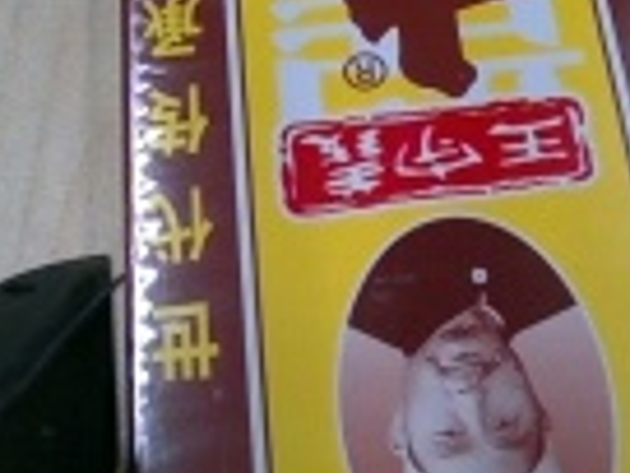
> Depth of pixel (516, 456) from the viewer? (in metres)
Roughly 0.081 metres.
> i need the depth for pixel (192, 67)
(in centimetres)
Roughly 9.7 centimetres.
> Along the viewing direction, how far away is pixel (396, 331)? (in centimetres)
Roughly 8.6 centimetres.
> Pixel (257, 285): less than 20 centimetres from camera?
Yes.
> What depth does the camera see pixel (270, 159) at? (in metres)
Roughly 0.093 metres.
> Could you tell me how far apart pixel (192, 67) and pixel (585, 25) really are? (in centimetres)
Roughly 3.8 centimetres.
